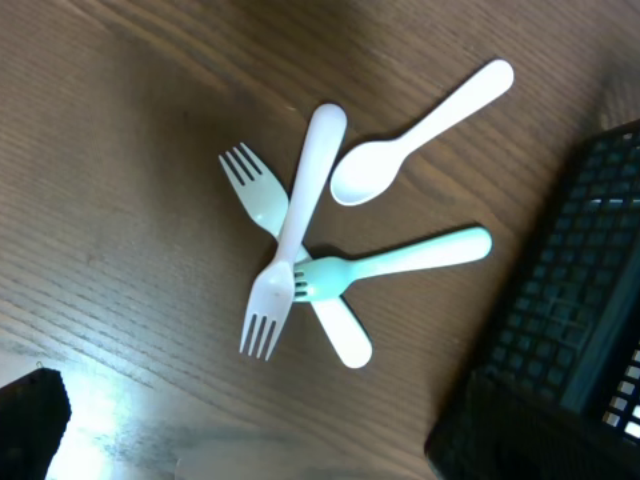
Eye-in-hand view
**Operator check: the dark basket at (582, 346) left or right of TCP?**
Right, as far as I can tell.

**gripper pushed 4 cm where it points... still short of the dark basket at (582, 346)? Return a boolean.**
true

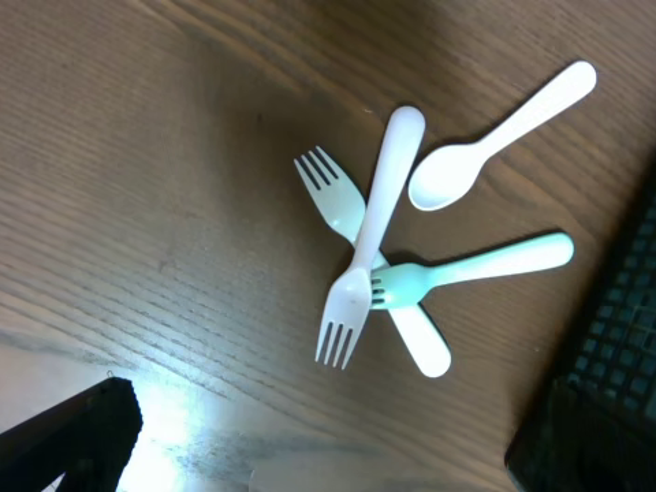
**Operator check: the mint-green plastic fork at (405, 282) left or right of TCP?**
Right, as far as I can tell.

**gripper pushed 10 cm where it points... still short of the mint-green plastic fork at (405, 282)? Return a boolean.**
true

